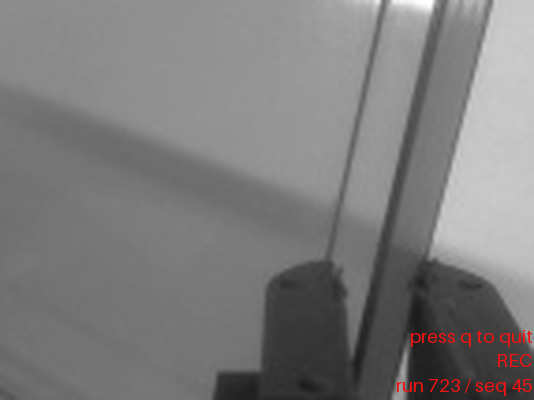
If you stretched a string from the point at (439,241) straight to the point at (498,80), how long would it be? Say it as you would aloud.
Forty-six millimetres.
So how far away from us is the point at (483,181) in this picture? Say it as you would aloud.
One hundred eighty-five millimetres.
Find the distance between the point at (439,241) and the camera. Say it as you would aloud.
One hundred eighty millimetres.
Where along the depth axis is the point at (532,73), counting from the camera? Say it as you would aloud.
One hundred ninety-six millimetres.
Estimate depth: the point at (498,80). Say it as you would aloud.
One hundred ninety-nine millimetres.
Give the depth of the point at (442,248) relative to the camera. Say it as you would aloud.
One hundred seventy-nine millimetres.
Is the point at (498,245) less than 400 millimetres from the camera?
Yes.
